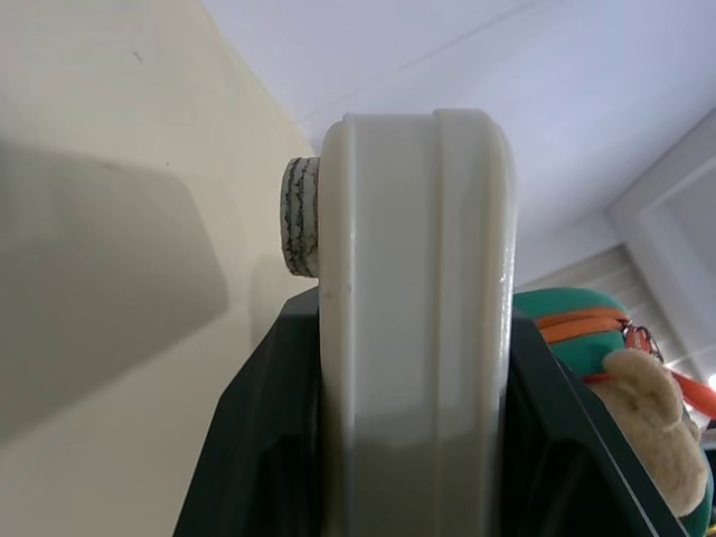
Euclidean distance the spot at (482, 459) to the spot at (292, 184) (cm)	5.2
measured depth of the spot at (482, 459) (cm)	6.1
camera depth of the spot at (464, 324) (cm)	6.1
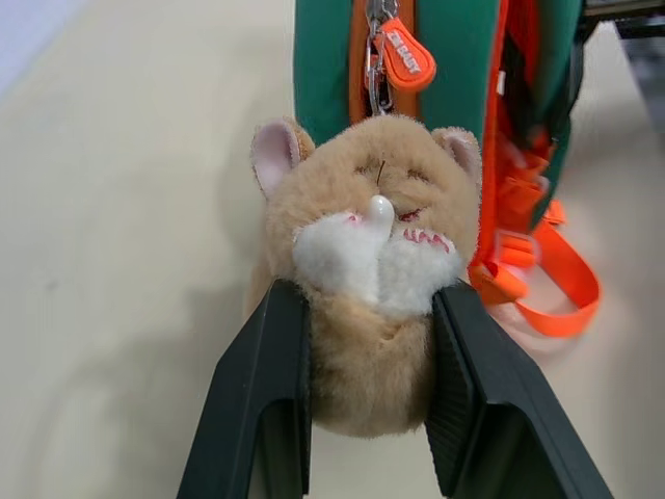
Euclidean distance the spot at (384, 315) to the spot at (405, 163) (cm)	3.6
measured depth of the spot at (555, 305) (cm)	27.6
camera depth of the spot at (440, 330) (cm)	7.2
